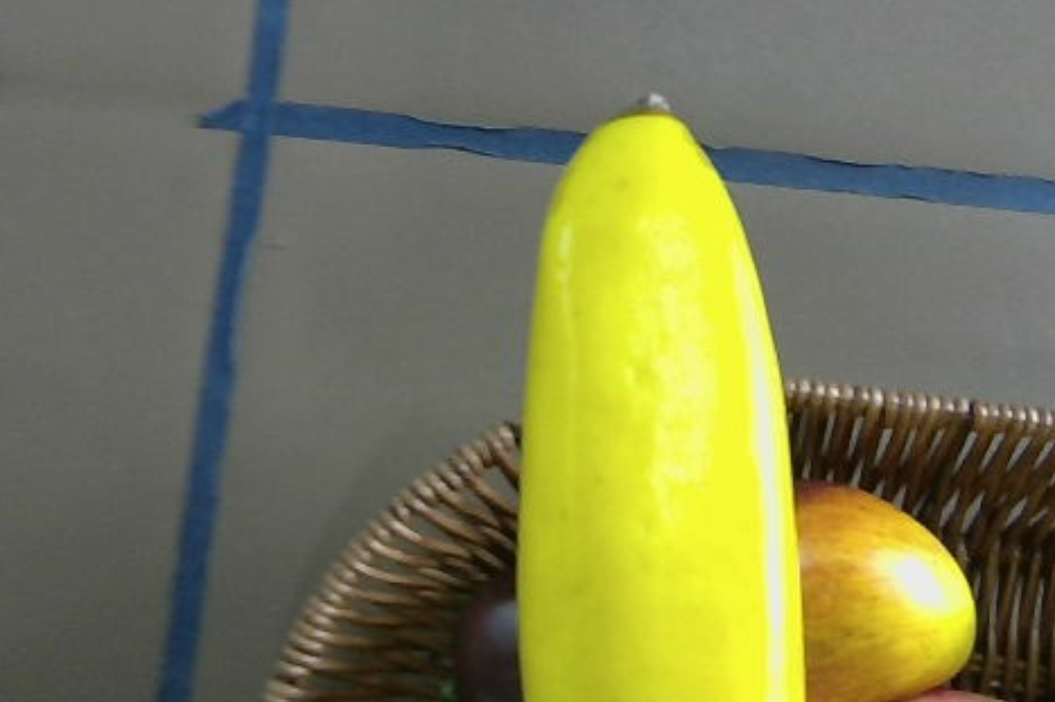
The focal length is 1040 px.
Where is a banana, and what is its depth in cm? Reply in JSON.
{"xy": [663, 655], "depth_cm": 11.6}
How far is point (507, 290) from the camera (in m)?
0.303
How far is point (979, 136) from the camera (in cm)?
30.1
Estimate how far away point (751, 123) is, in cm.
30.4
